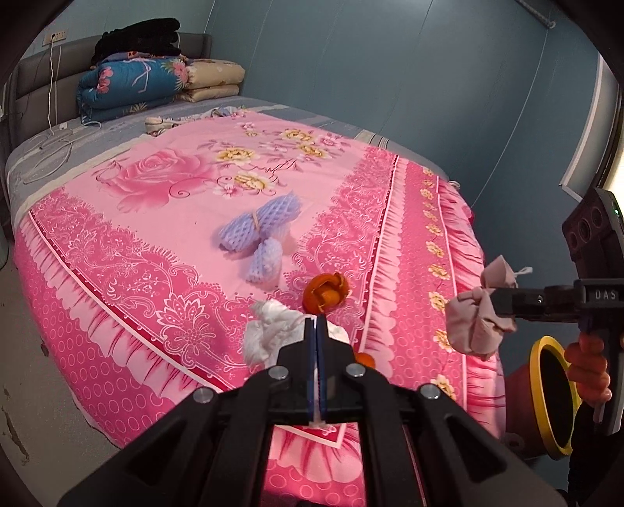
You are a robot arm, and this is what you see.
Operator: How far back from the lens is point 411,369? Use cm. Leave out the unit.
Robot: 27.4
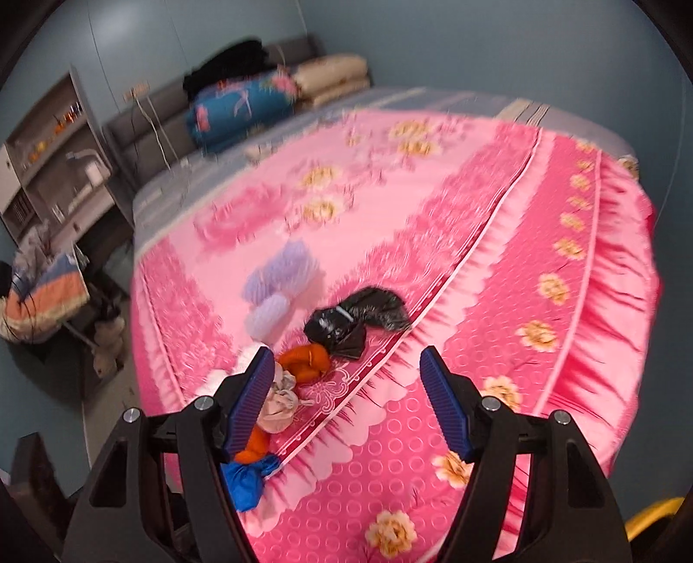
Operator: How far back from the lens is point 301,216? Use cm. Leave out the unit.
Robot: 55.0
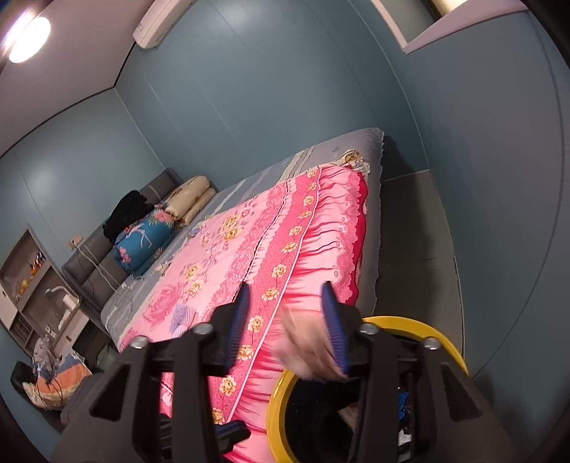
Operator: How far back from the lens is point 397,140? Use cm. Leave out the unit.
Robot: 137.4
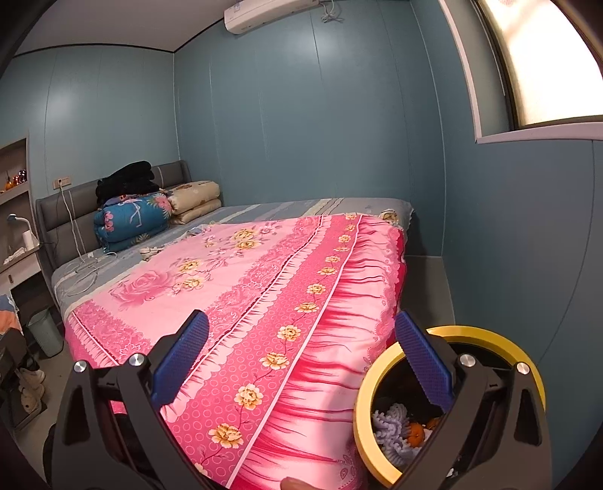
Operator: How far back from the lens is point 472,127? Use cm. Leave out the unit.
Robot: 68.1
